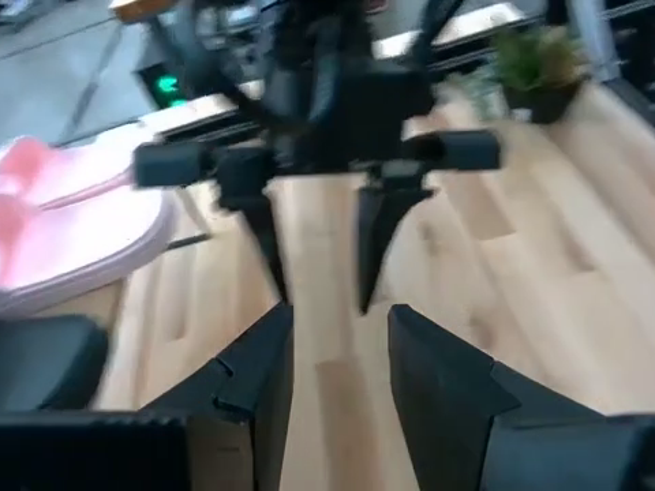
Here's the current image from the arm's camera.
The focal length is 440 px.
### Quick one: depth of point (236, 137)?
680 millimeters.

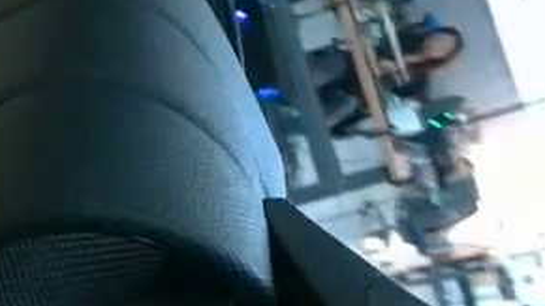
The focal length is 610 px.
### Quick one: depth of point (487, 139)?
3902 millimeters.

